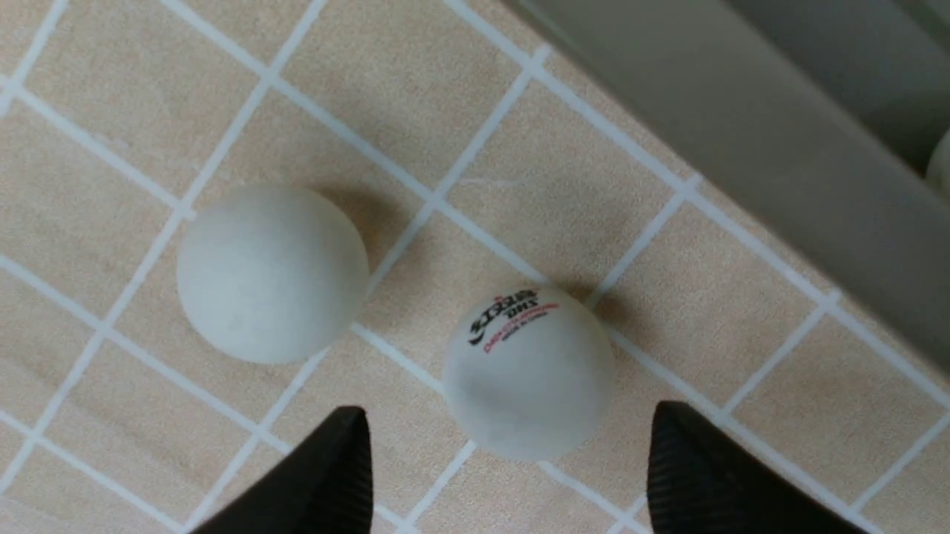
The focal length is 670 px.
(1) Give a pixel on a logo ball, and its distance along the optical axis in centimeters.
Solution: (529,374), 13.7 centimetres
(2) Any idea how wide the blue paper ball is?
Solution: no blue paper ball in view
